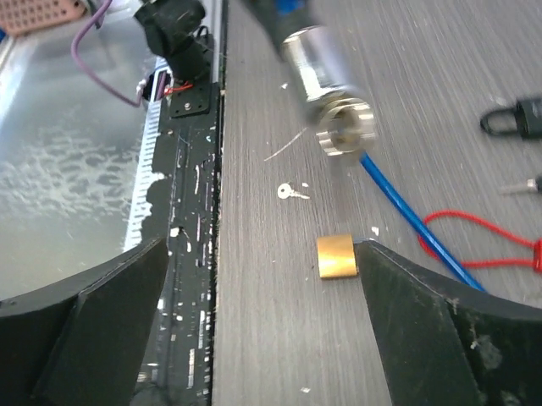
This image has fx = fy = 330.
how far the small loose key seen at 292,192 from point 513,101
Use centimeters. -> Roughly 30.2 cm
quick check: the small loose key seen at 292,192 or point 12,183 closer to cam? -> The small loose key seen at 292,192
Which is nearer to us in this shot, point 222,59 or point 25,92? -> Point 222,59
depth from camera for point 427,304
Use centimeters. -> Roughly 8.6 cm
